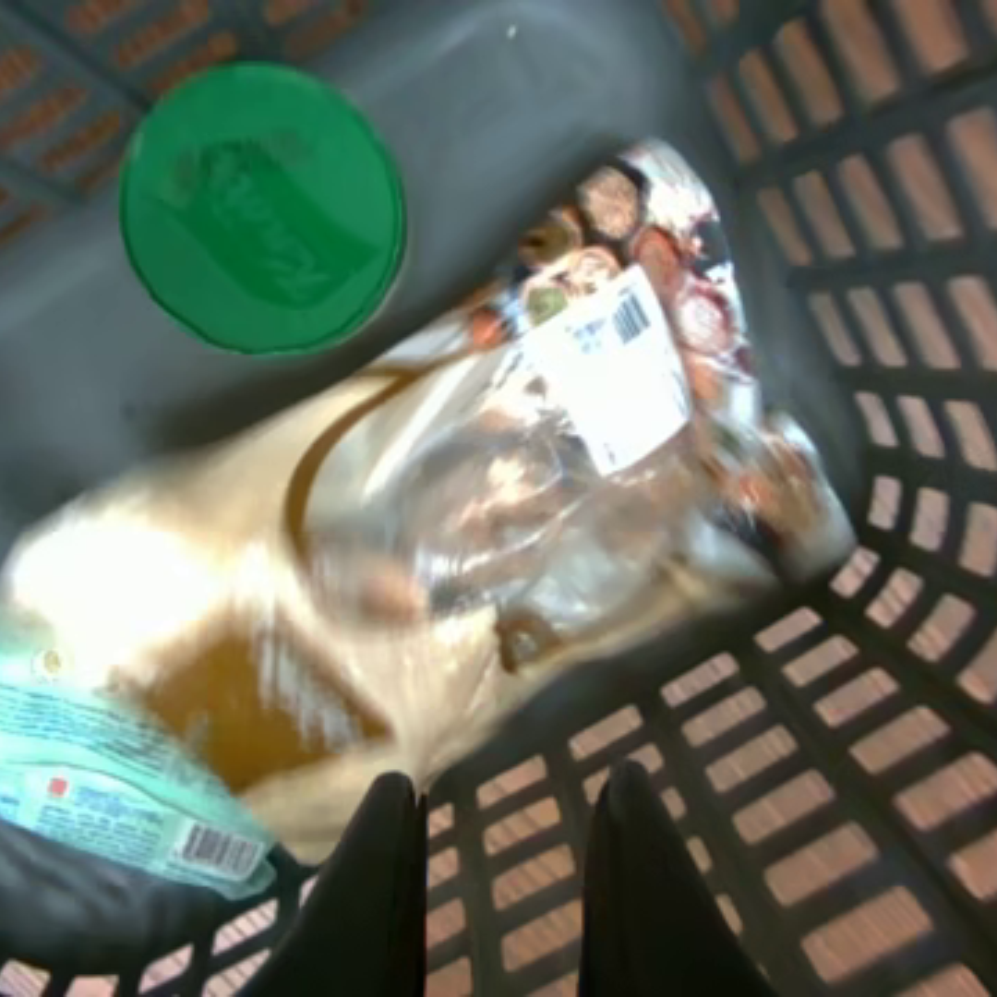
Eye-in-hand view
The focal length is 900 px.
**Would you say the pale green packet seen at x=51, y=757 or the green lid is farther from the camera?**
The pale green packet.

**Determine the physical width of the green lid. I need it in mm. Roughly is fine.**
Approximately 64 mm.

